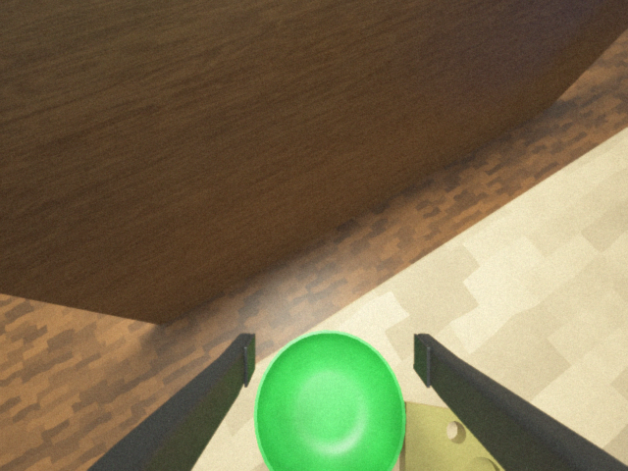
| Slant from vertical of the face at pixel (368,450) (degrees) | 49° |
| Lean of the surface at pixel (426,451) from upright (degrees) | 90° |
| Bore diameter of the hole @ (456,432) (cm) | 1.9 centimetres |
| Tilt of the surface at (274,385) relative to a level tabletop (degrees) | 48° |
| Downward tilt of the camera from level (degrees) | 67° |
